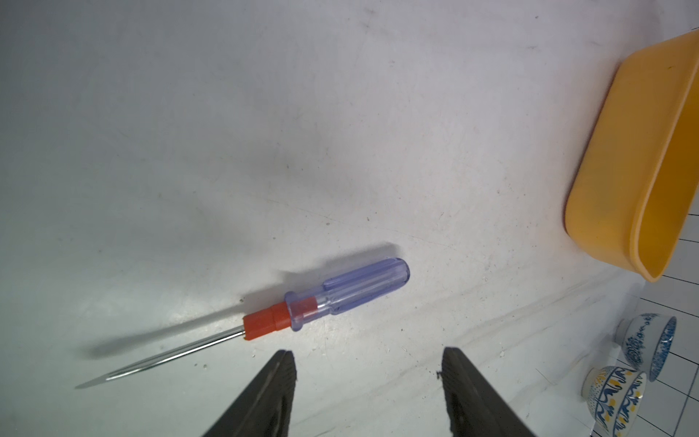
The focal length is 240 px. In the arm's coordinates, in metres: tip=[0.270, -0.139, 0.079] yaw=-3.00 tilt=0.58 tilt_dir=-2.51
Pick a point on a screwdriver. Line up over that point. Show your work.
Screwdriver: at (261, 321)
Where the gripper would land: (311, 295)
Error right in the image ≈ -0.027 m
Error up in the image ≈ -0.006 m
Image right, in the arm's axes = (cos(yaw), sin(yaw)) = (cos(-3.00), sin(-3.00)) = (-0.990, -0.141)
Image up, in the arm's axes = (-sin(yaw), cos(yaw)) = (0.141, -0.990)
Move = error right · image right + error up · image up = -0.027 · (-0.990, -0.141) + (-0.006) · (0.141, -0.990) = (0.026, 0.010) m
New position = tip + move = (0.270, -0.139) + (0.026, 0.010) = (0.296, -0.129) m
Length of the move = √(0.026² + 0.010²) = 0.028 m
Lined up to begin with (within 0.02 m)? 0.028 ≥ 0.02, so no
